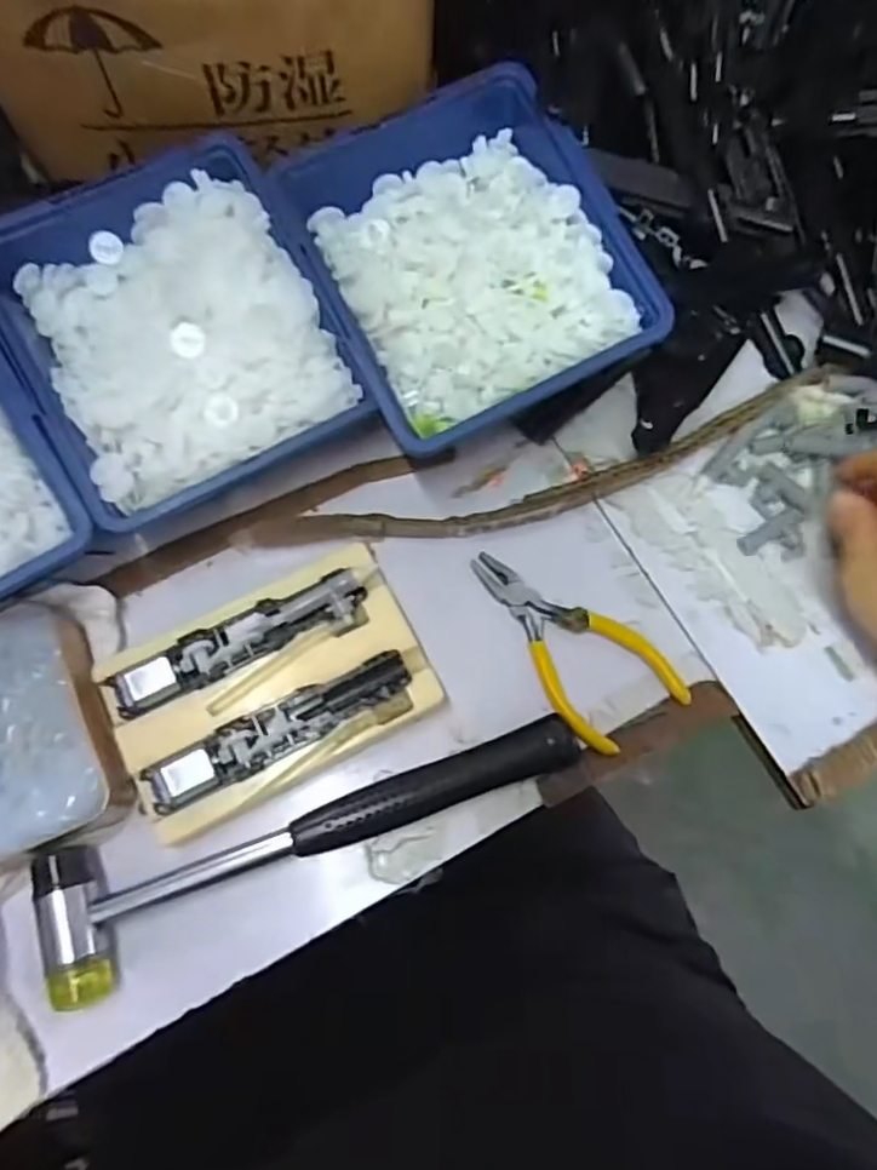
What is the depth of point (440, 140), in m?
0.328
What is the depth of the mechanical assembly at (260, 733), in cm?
31.1
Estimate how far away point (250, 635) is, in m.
0.318
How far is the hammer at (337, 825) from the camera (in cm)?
30.7
